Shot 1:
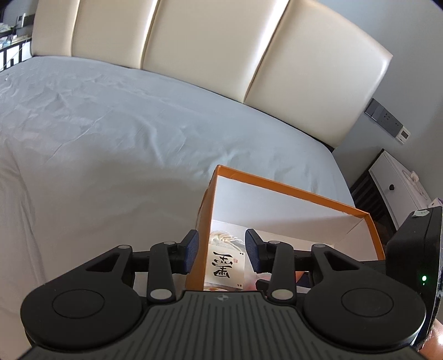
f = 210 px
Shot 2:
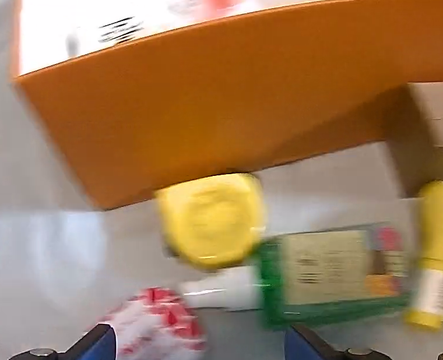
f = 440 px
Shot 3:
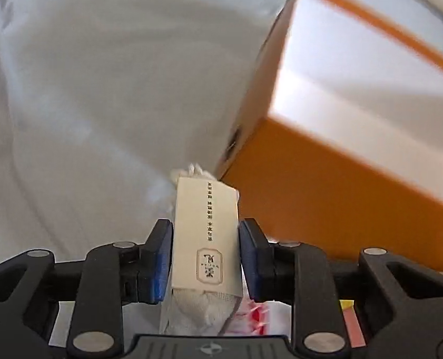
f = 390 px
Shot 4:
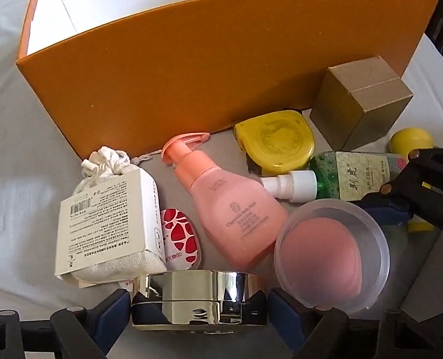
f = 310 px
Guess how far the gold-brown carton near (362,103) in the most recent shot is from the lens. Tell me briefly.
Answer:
Its depth is about 7.5 inches.
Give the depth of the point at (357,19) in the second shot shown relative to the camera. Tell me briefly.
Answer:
Its depth is about 6.9 inches.
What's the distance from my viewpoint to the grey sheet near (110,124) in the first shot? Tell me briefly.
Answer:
Close to 17.3 inches.
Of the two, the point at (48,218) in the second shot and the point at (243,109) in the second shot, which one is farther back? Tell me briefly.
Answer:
It's the point at (48,218) in the second shot.
